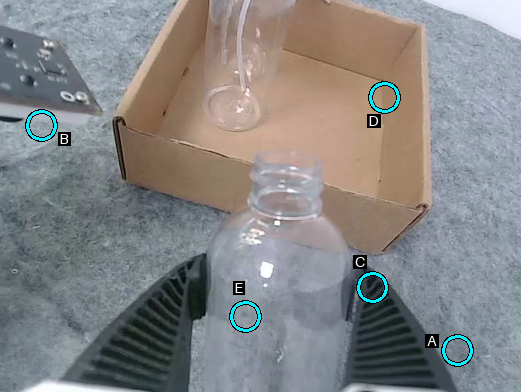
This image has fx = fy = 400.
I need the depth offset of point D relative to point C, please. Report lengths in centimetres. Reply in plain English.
Depth difference is 18.9 centimeters.

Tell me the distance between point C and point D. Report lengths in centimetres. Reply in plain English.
The distance is about 22.4 centimeters.

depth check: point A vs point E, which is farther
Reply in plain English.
My answer is point A.

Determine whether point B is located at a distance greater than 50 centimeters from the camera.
No

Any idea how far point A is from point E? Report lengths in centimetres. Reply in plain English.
Around 15.3 centimeters, point to point.

